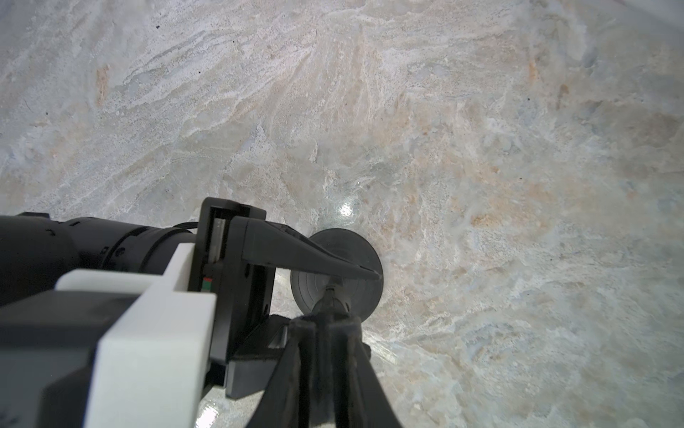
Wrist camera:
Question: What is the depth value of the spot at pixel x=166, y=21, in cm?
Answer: 33.7 cm.

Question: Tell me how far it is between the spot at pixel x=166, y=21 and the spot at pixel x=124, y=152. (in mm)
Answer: 183 mm.

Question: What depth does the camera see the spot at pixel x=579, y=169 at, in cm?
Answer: 29.2 cm.

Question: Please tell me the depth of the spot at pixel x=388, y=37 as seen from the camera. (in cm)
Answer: 31.5 cm.

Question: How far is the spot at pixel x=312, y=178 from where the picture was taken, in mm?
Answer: 311 mm.

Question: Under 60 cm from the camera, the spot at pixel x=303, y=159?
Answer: Yes.

